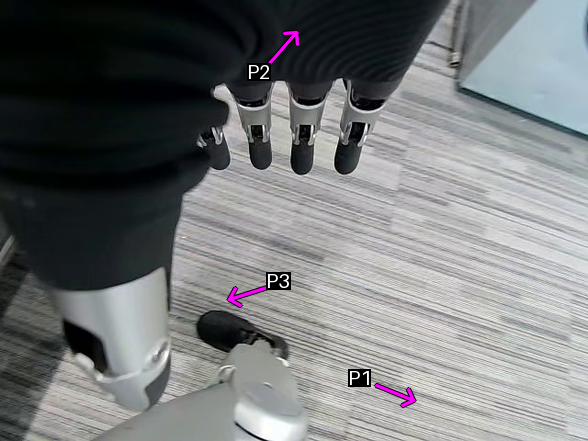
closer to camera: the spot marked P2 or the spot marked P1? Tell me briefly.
The spot marked P2, I think.
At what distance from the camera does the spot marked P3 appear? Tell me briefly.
I'd say 55.8 centimeters.
